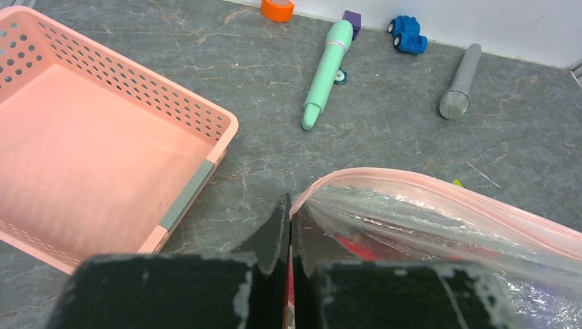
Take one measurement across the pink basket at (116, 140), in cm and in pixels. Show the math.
Physical size ≈ 21.7 cm
Edges: (25, 251), (125, 58)
Apparent size = √((125 - 25)² + (251 - 58)²) = 217 px
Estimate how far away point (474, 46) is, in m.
0.616
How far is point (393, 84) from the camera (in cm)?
54.3
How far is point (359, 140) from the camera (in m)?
0.468
